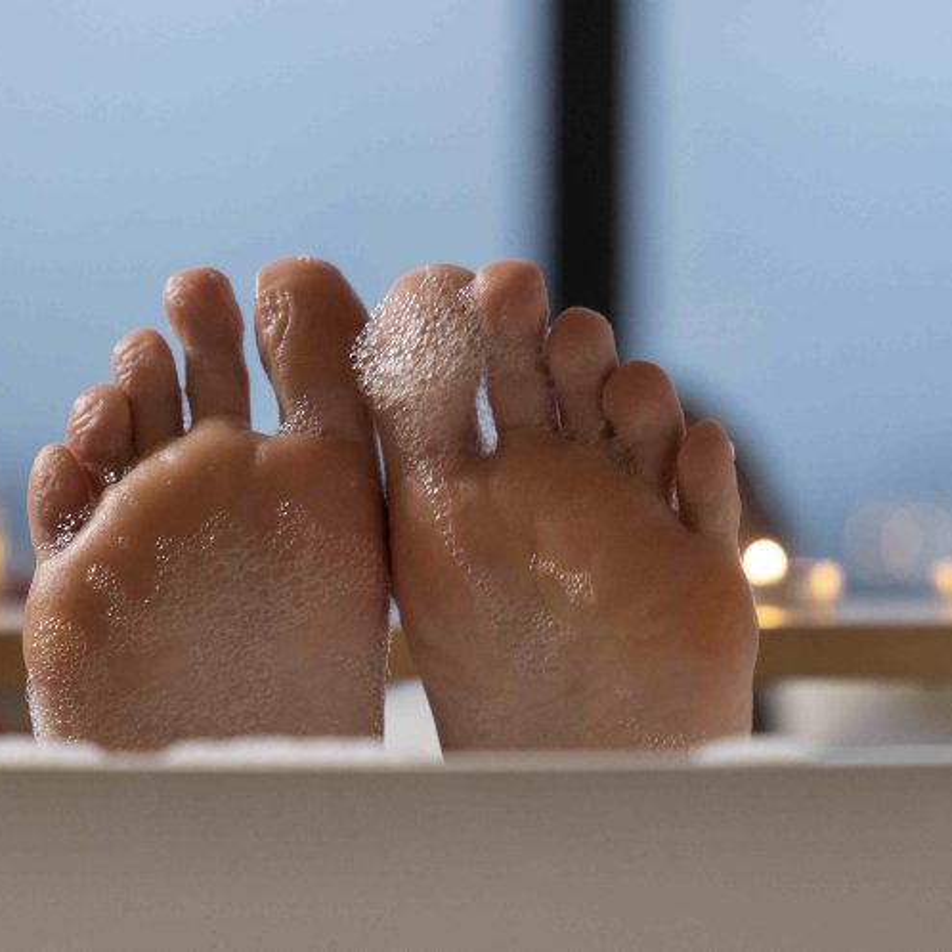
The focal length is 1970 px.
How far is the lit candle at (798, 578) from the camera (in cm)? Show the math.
Endpoints: (746, 578), (845, 578)
Physical span ≈ 5.8 cm
Span in the image = 845 - 746 = 99 px
Distance = focal length * physical span / span in the image = 1970 * 5.8 / 99 = 115.4 cm
